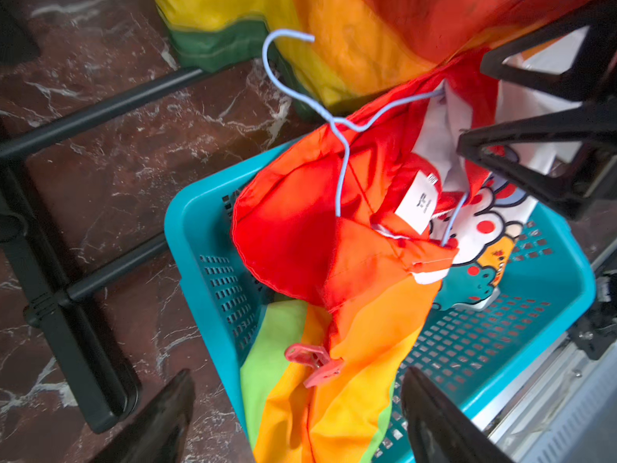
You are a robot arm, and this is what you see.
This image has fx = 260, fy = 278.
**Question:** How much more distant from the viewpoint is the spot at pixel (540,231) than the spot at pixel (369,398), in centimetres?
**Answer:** Roughly 8.4 centimetres.

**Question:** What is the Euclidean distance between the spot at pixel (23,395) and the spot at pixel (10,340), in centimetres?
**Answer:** It comes to 5.1 centimetres.

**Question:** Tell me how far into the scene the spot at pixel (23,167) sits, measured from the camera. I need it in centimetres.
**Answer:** 27.4 centimetres, roughly.

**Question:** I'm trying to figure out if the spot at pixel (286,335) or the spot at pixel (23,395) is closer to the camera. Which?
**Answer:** That would be the spot at pixel (286,335).

